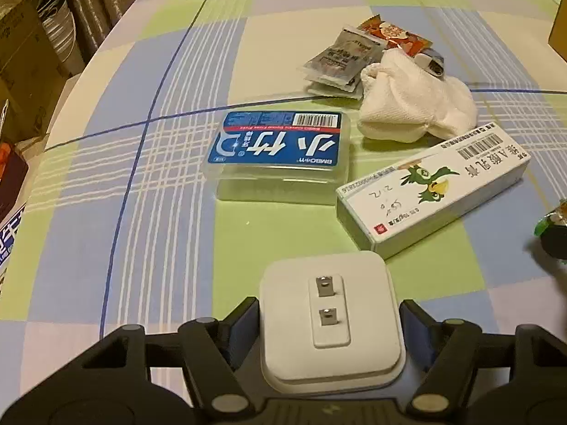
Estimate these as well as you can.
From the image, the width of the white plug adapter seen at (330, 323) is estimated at 5.6 centimetres.
